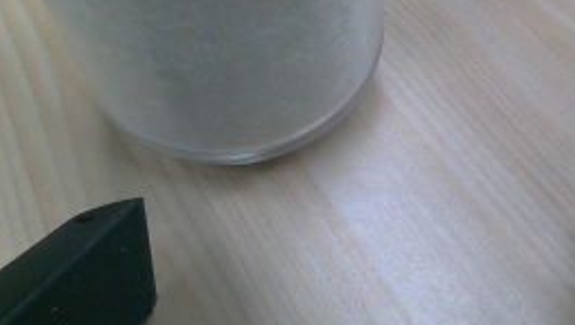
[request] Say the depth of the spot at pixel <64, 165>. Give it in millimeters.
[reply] 150mm
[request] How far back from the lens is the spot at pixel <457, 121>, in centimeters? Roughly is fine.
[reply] 14cm
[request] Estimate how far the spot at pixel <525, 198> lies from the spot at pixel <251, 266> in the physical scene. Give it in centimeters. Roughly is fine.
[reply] 8cm
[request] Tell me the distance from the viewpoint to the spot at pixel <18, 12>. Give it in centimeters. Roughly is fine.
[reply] 18cm
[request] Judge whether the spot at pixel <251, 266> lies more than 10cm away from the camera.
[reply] Yes
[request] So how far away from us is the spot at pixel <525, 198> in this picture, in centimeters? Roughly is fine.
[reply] 13cm
